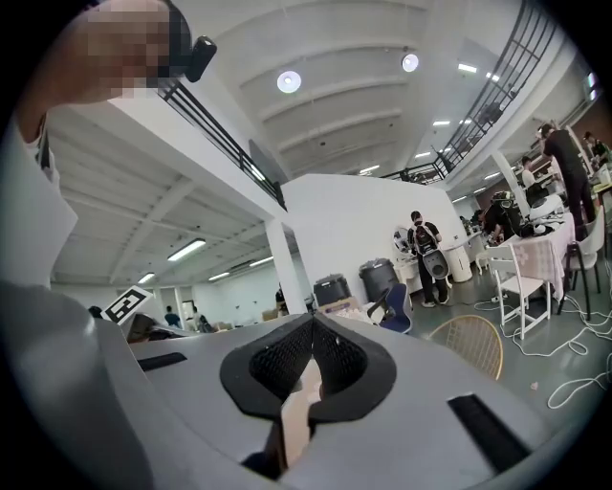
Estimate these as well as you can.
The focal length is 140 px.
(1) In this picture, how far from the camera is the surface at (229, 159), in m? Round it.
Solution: Around 1.51 m.
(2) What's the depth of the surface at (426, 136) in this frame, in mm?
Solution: Around 4395 mm.
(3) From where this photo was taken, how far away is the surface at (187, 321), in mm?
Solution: Around 4443 mm.
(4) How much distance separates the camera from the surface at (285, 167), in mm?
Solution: Around 5185 mm.
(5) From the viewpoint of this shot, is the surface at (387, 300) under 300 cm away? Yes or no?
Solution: Yes.
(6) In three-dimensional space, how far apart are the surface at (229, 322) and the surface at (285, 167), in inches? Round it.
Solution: Around 276 in.
